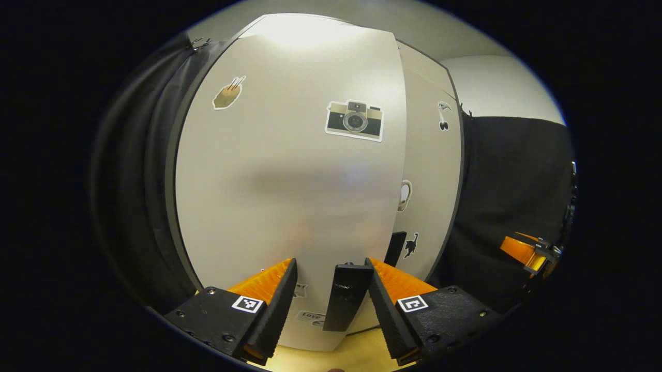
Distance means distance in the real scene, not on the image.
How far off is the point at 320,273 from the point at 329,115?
17.0cm

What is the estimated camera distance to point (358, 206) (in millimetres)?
142

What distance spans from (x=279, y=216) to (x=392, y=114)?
149 millimetres

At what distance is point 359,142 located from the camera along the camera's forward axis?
13.6 centimetres

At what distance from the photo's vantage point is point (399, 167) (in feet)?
0.463

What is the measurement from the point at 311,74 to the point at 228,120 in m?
0.095

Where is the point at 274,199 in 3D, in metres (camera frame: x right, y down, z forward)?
(-0.049, 0.011, 0.135)

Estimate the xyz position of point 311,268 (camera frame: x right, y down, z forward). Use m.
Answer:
(-0.020, 0.091, 0.146)

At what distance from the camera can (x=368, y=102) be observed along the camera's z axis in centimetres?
13.3

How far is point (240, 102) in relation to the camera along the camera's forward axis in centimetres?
12.3

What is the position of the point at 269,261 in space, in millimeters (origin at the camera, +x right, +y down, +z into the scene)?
(-61, 82, 141)

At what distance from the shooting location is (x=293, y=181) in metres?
0.135

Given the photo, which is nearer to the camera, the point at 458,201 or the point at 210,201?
the point at 210,201

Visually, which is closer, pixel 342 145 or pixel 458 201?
pixel 342 145

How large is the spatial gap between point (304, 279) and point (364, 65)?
0.874 ft

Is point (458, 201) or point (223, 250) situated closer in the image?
point (223, 250)

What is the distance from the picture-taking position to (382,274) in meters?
0.111

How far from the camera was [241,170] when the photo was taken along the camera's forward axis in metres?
0.130

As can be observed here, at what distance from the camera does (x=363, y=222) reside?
0.473ft

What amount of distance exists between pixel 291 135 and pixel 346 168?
5.7cm

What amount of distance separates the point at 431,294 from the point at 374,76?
0.212 m
